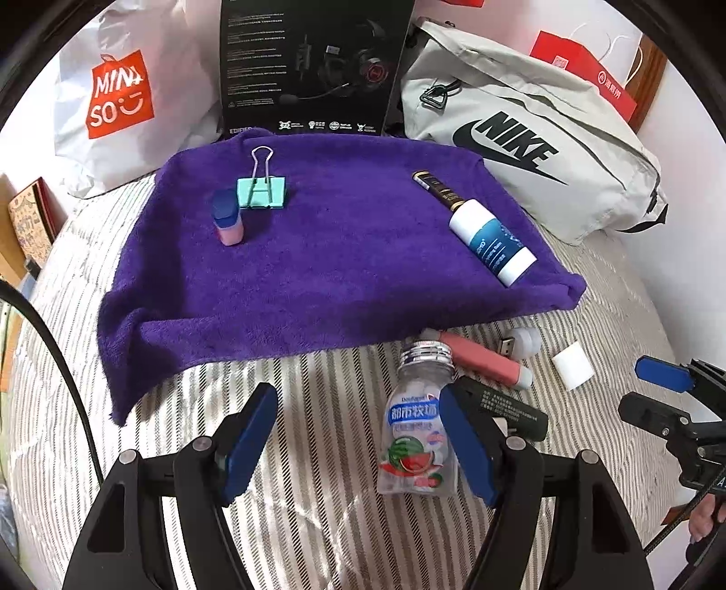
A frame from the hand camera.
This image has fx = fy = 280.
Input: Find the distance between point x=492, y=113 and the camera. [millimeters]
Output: 230 mm
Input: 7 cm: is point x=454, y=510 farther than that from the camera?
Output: yes
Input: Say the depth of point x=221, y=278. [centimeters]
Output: 17.5 cm
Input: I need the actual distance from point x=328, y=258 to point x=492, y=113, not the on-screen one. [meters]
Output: 0.262 m
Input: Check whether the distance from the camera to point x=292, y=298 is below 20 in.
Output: yes
